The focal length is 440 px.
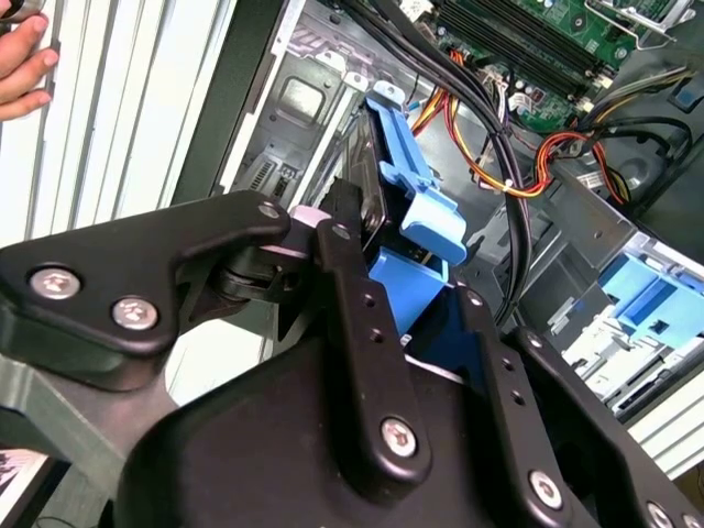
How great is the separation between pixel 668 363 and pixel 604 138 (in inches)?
7.57

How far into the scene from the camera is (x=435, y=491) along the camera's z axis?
0.067 meters

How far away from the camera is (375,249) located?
0.425 ft

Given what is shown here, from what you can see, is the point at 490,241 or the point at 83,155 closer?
the point at 490,241

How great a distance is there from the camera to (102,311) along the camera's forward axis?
0.065 metres

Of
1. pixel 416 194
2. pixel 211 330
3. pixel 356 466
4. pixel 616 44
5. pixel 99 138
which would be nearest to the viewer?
pixel 356 466

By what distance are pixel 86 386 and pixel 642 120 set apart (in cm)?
41.1

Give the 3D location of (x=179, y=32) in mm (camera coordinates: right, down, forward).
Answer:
(-143, -191, 360)

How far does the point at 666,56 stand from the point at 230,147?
343 mm

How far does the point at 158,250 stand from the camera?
8.1cm

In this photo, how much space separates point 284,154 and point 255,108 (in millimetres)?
182

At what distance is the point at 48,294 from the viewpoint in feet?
0.207

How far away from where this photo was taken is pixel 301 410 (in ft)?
0.226

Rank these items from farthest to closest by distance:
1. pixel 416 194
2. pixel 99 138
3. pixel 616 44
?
pixel 99 138
pixel 616 44
pixel 416 194

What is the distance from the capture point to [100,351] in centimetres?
6.2

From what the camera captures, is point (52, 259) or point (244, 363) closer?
point (52, 259)

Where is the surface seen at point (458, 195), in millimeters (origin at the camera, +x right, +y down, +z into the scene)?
(104, -64, 421)

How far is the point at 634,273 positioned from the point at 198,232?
0.263 m

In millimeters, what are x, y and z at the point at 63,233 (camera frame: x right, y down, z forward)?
(-50, -5, 74)

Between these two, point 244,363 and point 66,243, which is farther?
point 244,363

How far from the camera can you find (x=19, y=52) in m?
0.349

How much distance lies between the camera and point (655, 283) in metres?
0.260

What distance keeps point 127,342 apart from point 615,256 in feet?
0.926
